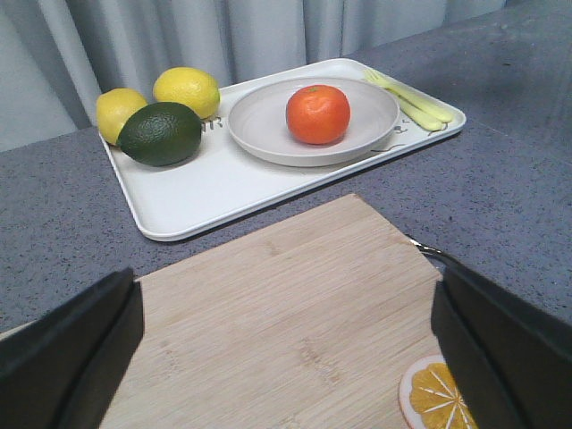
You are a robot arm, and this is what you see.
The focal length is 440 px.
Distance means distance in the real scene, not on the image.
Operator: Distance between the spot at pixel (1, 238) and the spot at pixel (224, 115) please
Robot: 0.283 m
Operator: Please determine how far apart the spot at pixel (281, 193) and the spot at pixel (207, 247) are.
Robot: 0.084 m
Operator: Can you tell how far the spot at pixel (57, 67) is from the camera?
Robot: 0.542 m
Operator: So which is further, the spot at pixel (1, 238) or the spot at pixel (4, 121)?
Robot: the spot at pixel (4, 121)
